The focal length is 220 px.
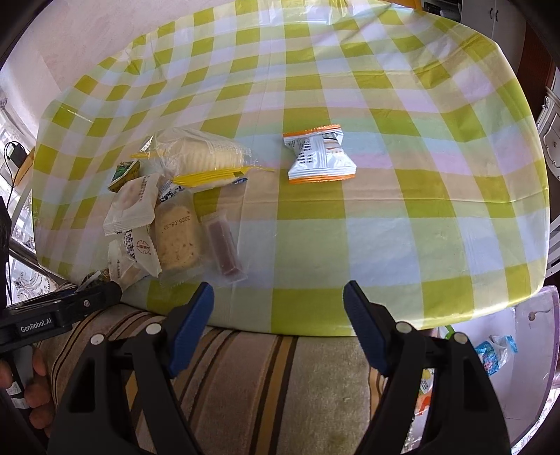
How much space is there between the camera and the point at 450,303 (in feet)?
0.403

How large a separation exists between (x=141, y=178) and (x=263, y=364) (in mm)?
192

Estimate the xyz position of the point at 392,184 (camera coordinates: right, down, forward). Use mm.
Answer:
(105, -43, 177)

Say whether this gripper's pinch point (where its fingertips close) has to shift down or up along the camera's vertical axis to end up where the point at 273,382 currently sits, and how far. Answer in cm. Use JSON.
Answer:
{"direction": "down", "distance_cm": 5.1}

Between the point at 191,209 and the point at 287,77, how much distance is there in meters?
0.278

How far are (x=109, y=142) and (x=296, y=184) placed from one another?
1.350ft

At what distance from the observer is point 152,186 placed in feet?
0.560

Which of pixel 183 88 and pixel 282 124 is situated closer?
pixel 282 124

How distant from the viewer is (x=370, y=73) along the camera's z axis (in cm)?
26.2

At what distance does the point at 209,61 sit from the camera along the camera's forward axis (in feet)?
1.169

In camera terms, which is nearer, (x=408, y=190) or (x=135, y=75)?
(x=408, y=190)

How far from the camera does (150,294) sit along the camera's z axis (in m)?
0.162

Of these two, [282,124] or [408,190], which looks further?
[282,124]

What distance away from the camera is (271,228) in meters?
0.174

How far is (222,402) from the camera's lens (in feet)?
0.288

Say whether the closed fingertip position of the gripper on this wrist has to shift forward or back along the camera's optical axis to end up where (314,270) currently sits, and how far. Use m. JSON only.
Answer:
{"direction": "forward", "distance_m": 0.025}

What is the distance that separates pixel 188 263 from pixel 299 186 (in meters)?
0.115

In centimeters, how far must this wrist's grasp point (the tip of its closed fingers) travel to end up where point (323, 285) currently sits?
3.6

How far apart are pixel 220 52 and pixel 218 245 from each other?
465 mm

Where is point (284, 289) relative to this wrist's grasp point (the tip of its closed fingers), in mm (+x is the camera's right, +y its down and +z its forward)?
(3, 6, 21)

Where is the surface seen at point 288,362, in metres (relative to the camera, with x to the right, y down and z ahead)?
(0.006, 0.081, 0.116)

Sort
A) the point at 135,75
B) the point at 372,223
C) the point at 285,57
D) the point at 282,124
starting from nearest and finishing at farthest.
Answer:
the point at 372,223 < the point at 282,124 < the point at 285,57 < the point at 135,75

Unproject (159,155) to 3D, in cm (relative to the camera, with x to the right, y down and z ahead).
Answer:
(-10.4, -6.5, 15.8)

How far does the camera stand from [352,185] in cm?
18.2

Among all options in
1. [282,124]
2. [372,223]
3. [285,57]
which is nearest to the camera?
[372,223]

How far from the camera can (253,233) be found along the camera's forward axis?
0.174 metres

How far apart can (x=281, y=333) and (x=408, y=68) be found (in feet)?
1.402
